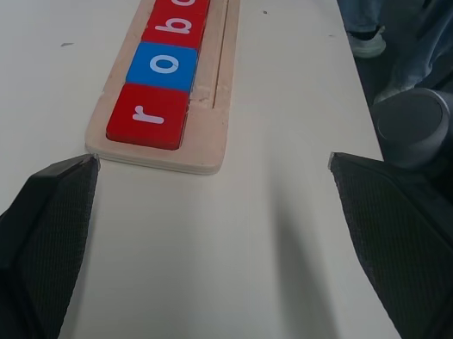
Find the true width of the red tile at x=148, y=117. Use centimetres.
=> It's about 3.4 cm across.
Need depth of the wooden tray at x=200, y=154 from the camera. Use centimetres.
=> 16.0 cm or so.
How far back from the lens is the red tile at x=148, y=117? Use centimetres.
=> Somewhere near 16.3 cm.
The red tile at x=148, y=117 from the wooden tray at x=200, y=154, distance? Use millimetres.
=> Estimated: 30 mm.
